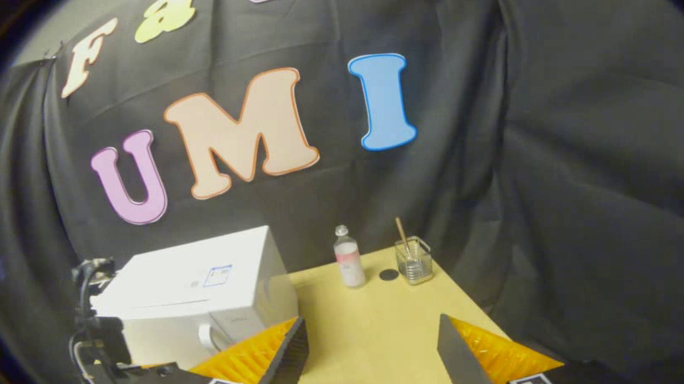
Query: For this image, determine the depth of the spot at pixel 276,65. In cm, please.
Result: 59.7 cm
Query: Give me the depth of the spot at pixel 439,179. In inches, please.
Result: 30.9 in
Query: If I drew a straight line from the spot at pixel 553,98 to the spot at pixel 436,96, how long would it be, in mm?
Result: 347 mm
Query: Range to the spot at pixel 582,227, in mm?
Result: 511 mm
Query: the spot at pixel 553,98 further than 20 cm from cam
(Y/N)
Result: Y
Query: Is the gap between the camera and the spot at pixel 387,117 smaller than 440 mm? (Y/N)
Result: N
